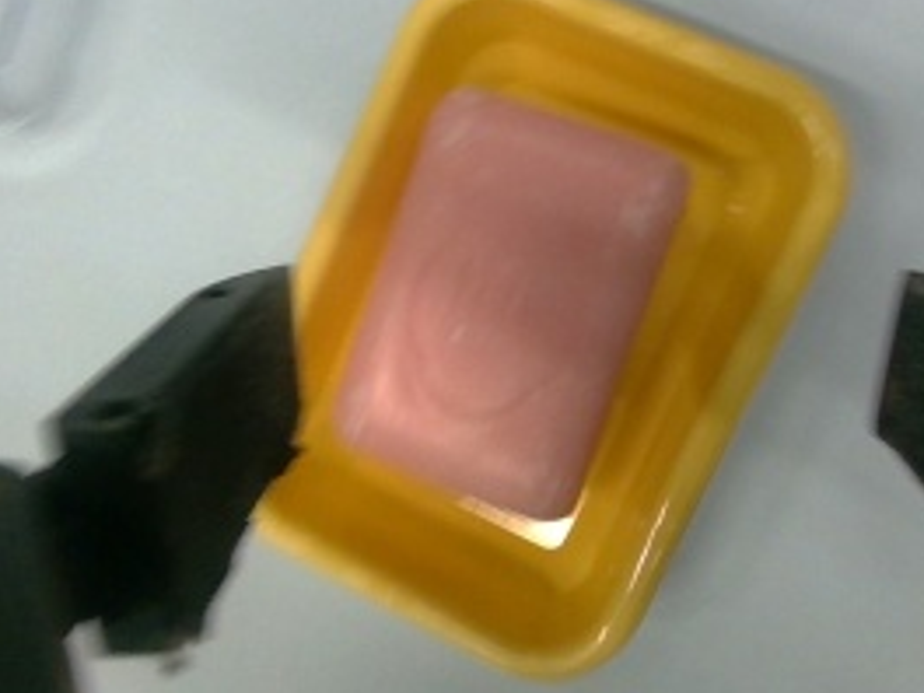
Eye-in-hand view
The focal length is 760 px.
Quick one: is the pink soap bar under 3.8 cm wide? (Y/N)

N

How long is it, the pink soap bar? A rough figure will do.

Approximately 7 cm

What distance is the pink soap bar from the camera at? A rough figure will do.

Approximately 14 cm

